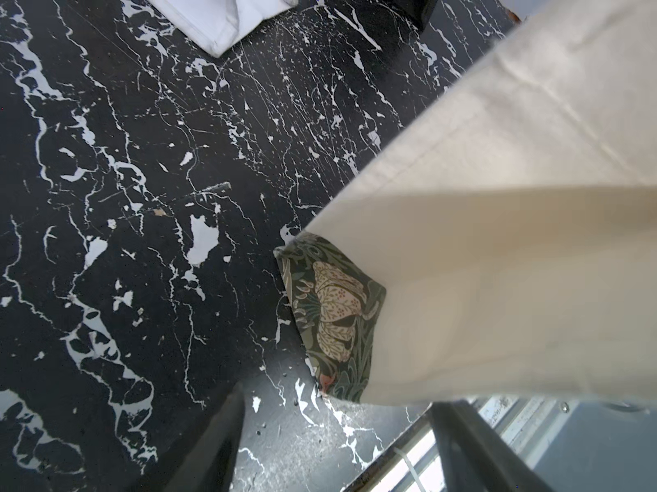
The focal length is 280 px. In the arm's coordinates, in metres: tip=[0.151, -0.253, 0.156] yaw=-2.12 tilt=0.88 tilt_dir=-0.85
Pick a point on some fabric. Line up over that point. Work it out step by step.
Fabric: pixel (215, 23)
Where the gripper would land: (279, 369)
Error right in the picture: about -0.090 m
Error up in the picture: about 0.306 m
Picture right, in the arm's axes = (cos(yaw), sin(yaw)) = (cos(-2.12), sin(-2.12)) = (-0.522, -0.853)
Picture up, in the arm's axes = (-sin(yaw), cos(yaw)) = (0.853, -0.522)
Move = error right * picture right + error up * picture up = -0.090 * (-0.522, -0.853) + 0.306 * (0.853, -0.522) = (0.308, -0.083) m
Goal = tip + move = (0.151, -0.253) + (0.308, -0.083) = (0.459, -0.336) m
Distance to move = sqrt(0.308^2 + (-0.083)^2) = 0.319 m
Lined up before the move (within 0.02 m)? 0.319 >= 0.02, so no
